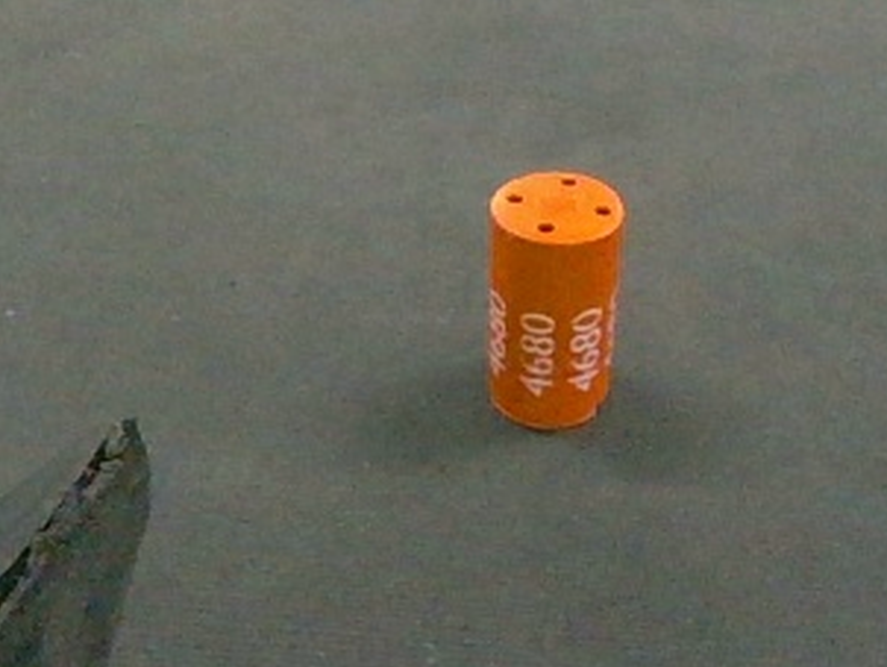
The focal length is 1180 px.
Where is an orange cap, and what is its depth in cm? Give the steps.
Pixel: (553, 298)
Endpoints: (558, 171), (558, 430)
Apparent size = 430 − 171 = 259 px
Actual size ≈ 8.9 cm
Depth = focal length × actual size ÷ apparent size = 1180 × 8.9 ÷ 259 = 40.5 cm
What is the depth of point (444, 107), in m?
0.63
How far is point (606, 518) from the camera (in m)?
0.37
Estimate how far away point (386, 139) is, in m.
0.59
